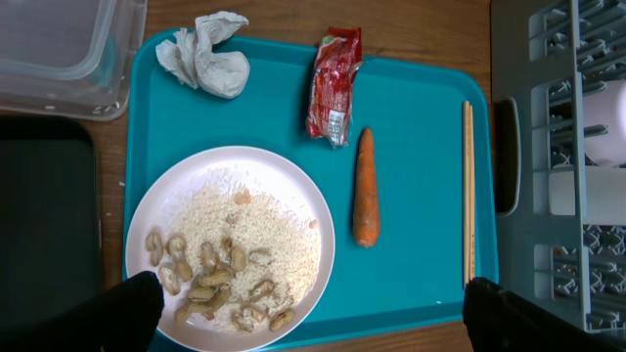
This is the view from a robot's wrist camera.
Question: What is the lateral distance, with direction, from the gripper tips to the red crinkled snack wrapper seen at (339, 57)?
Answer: Maybe 2.8 centimetres right.

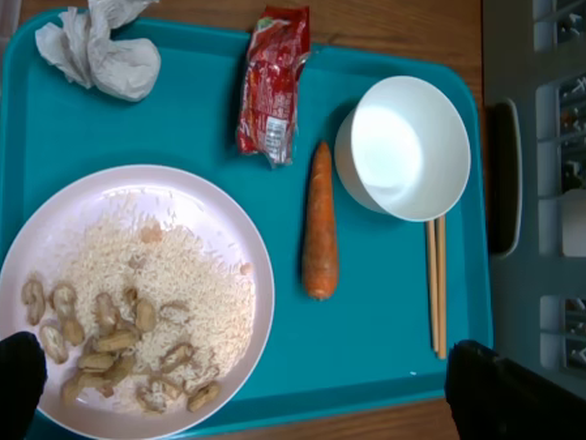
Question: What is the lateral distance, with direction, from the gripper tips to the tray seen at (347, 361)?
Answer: Maybe 8.6 centimetres right.

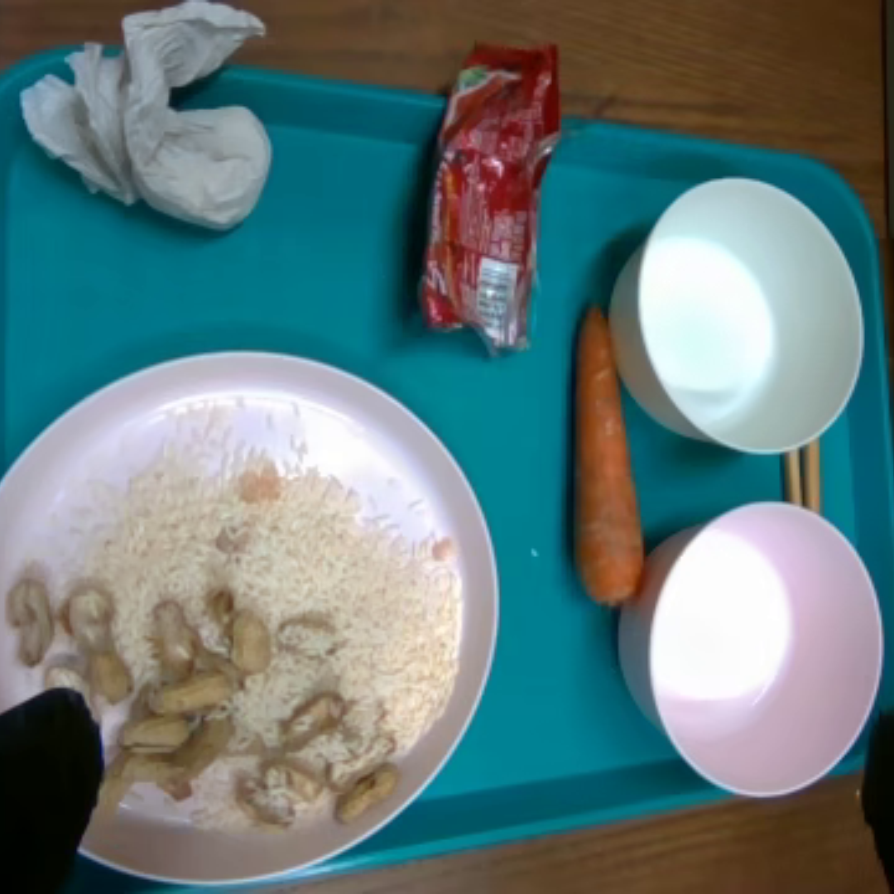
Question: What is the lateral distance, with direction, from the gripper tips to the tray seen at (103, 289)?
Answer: Maybe 14.1 centimetres left.

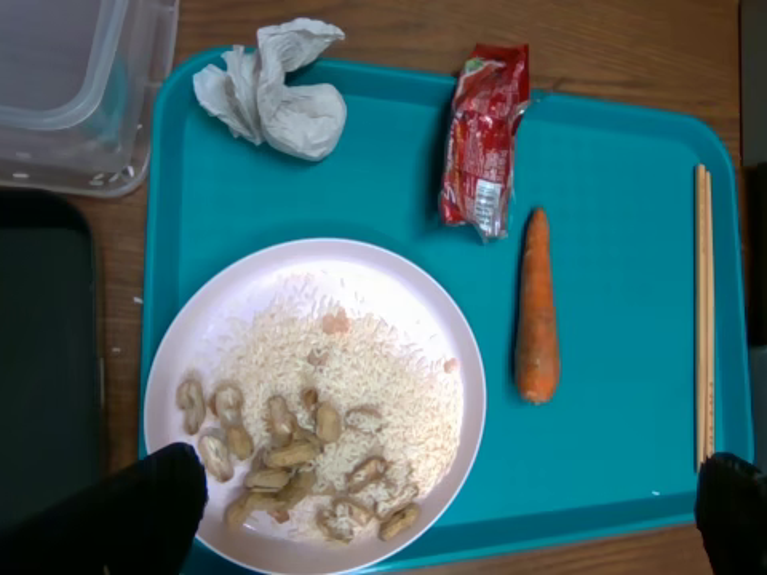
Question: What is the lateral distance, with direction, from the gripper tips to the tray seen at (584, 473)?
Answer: Maybe 9.2 centimetres right.

